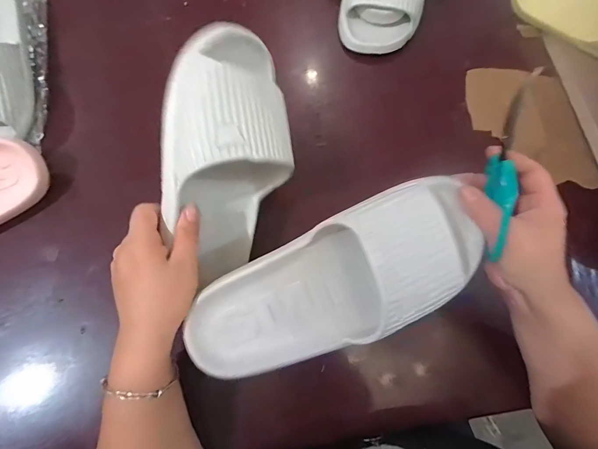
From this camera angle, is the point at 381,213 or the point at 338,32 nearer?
the point at 381,213

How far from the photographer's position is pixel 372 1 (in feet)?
1.44

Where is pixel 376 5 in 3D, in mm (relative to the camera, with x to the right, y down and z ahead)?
(103, -290, 440)

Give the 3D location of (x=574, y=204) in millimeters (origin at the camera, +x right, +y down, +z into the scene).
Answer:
(350, -25, 421)

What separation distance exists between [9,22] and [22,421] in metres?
0.54

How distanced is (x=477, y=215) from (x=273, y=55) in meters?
0.34

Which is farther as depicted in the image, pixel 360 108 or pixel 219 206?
pixel 360 108

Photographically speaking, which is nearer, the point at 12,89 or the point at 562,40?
the point at 12,89

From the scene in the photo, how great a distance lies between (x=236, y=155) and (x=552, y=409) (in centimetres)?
36.6

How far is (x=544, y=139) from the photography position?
1.434 ft

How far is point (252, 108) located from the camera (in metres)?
0.29

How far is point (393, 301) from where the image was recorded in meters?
0.24

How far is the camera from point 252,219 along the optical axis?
0.34 metres

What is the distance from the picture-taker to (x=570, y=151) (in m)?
0.43

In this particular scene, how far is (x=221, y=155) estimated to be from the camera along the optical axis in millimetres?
270

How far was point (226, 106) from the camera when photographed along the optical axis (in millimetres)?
274

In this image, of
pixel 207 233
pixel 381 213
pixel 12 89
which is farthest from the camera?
pixel 12 89

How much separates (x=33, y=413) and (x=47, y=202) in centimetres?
32.3

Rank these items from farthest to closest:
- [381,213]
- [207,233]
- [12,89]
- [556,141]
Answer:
[556,141], [12,89], [207,233], [381,213]

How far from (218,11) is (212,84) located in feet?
0.90

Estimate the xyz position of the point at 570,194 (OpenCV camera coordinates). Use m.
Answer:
(0.344, -0.039, 0.420)

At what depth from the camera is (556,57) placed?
468 mm

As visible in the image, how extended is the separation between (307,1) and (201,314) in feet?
1.51
